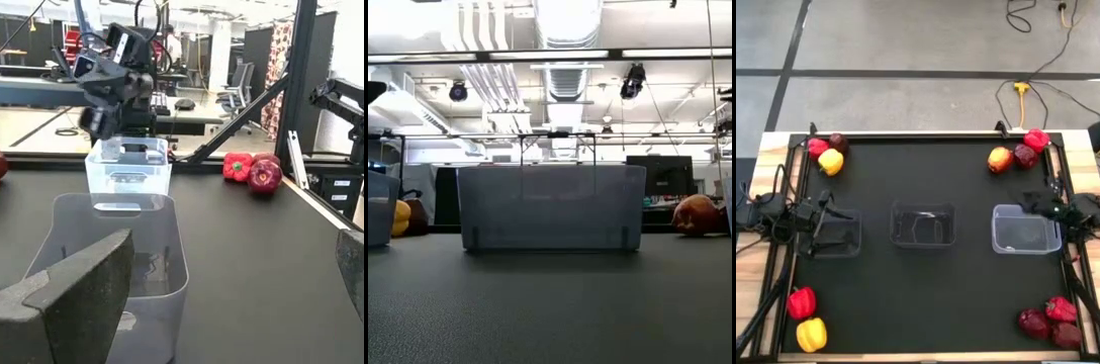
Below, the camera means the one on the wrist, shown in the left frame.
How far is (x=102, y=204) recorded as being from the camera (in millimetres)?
405

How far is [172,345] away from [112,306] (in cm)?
21.3

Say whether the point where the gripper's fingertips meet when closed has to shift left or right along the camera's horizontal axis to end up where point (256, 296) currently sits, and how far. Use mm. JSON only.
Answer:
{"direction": "right", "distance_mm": 67}

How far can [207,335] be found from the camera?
31.5cm

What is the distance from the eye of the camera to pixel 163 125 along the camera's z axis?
1091 millimetres

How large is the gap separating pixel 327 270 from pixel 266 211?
18.1 centimetres

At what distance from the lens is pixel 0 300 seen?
6.3 centimetres

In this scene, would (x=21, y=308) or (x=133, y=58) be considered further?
(x=133, y=58)

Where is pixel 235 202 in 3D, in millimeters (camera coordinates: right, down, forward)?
(102, 40, 618)

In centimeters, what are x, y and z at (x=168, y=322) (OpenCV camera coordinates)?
(-1.0, 11.0, 25.6)

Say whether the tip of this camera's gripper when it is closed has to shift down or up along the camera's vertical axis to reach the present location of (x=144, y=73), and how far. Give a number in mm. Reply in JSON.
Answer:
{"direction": "up", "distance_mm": 206}

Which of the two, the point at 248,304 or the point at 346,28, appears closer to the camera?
the point at 248,304

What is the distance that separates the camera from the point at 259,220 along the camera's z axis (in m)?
0.552

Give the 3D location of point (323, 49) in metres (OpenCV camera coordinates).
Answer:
(1.482, -1.376, 3.302)

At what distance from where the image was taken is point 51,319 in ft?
0.203

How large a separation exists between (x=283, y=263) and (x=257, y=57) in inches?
178.33

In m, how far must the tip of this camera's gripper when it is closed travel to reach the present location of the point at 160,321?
0.171

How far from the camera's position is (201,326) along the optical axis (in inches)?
12.79

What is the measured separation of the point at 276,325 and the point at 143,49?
44.6cm

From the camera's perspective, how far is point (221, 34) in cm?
410.3

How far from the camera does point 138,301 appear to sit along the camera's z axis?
0.237 metres

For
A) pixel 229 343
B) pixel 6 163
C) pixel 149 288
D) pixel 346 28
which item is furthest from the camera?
pixel 346 28

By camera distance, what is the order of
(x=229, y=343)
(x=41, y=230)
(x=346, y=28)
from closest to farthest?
1. (x=229, y=343)
2. (x=41, y=230)
3. (x=346, y=28)

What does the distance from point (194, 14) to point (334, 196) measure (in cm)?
380.0

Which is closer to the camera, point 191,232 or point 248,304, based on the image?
point 248,304

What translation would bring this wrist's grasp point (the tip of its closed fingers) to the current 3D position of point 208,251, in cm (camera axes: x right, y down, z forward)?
(1.9, 7.7, 34.8)

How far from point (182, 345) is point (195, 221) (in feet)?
0.824
